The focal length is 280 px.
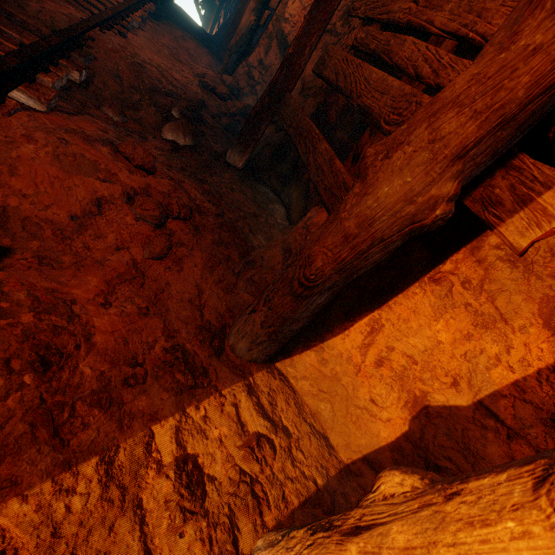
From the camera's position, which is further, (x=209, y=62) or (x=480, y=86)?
(x=209, y=62)

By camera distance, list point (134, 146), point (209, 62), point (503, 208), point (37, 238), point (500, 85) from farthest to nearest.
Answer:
point (209, 62)
point (134, 146)
point (37, 238)
point (503, 208)
point (500, 85)

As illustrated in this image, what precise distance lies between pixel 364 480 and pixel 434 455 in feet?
1.33

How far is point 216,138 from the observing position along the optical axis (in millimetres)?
3783

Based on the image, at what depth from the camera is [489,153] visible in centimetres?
96

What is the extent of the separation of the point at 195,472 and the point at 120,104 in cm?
343

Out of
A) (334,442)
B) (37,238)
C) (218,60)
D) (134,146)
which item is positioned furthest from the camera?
(218,60)

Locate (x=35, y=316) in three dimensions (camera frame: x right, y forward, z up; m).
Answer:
(-0.99, 1.14, -0.16)

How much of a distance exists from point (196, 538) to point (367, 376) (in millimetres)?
1064

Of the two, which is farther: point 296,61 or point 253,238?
point 296,61

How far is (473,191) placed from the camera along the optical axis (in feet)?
3.54

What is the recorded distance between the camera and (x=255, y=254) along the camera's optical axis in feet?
7.20

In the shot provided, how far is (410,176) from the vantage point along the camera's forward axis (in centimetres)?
103

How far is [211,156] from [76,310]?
2.54 m

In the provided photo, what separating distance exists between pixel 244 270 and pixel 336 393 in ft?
3.44

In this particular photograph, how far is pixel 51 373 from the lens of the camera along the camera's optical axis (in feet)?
3.49

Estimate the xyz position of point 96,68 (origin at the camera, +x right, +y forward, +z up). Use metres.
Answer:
(-1.85, 2.83, 2.14)

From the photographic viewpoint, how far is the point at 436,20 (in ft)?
4.97

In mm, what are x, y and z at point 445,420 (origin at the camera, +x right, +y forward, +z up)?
(814, 1346, -692)

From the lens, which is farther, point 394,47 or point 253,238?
point 253,238

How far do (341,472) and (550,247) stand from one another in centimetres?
148

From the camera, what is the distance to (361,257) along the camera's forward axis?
1216 mm

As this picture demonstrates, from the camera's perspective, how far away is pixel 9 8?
238 centimetres
